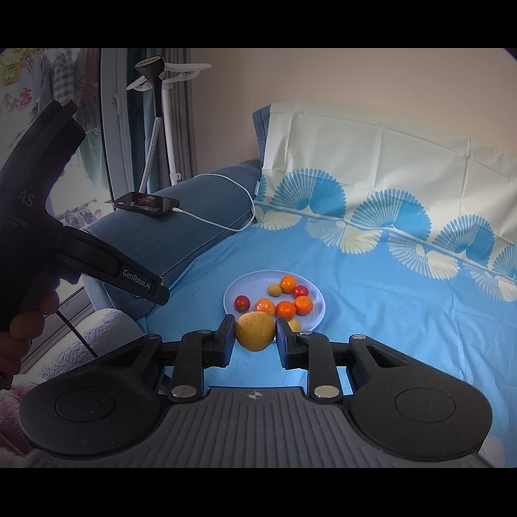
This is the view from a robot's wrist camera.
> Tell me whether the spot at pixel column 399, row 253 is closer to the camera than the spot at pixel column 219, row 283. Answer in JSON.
{"result": false}
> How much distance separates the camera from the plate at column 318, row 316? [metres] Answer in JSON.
{"result_m": 0.433}
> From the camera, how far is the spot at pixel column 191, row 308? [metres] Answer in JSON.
{"result_m": 0.463}
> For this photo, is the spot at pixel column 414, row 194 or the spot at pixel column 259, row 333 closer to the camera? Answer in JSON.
{"result": "spot at pixel column 259, row 333"}
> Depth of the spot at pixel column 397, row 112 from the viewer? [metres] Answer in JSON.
{"result_m": 0.564}
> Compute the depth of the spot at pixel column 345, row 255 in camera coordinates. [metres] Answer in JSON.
{"result_m": 0.632}
